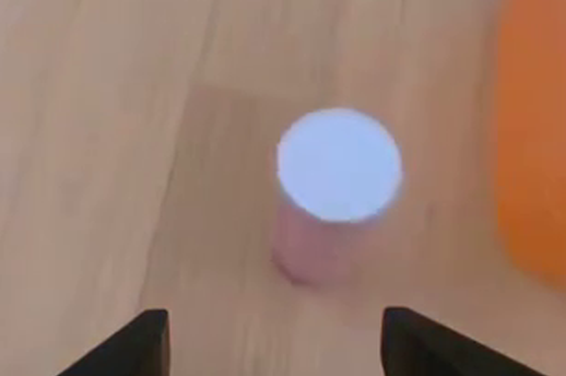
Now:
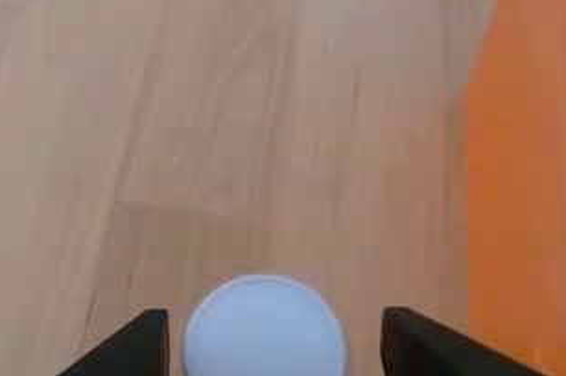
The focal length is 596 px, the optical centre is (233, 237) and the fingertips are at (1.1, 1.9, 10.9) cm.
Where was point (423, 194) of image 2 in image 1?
[461, 96]
